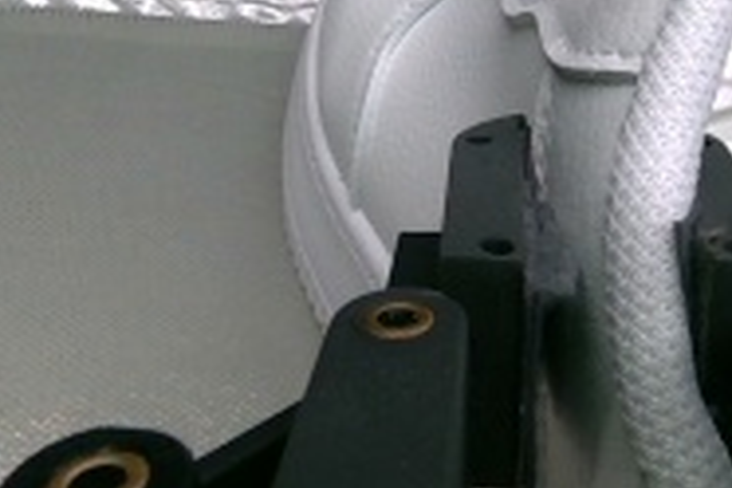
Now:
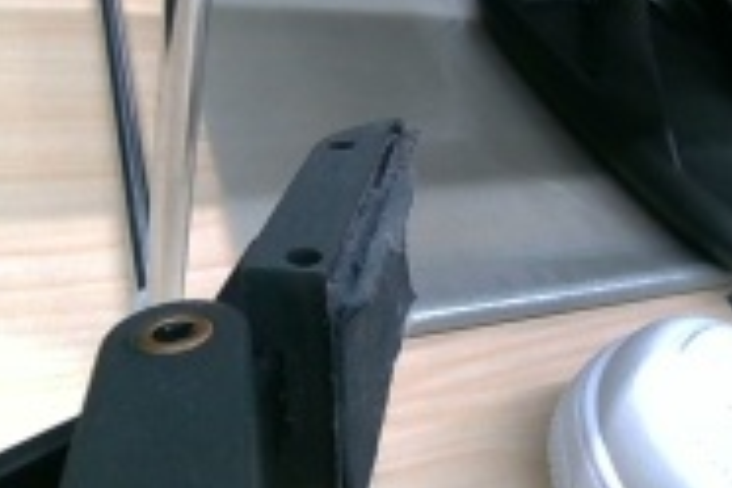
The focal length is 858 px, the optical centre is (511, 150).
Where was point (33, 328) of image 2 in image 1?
out of view
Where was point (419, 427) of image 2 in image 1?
out of view
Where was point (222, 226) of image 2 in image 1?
out of view
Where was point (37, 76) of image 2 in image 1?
out of view
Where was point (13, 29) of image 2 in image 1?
out of view
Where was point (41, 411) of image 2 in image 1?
out of view
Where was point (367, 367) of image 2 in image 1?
on the gripper
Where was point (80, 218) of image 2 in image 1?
out of view
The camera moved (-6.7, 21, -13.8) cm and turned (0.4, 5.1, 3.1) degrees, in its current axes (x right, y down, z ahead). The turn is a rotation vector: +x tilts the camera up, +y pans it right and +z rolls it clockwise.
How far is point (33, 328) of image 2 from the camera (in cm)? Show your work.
Match in image 1: out of view, so can't triangulate
Depth ≈ 25.1 cm
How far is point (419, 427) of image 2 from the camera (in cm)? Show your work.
Match in image 1: out of view, so can't triangulate
Depth ≈ 26.1 cm
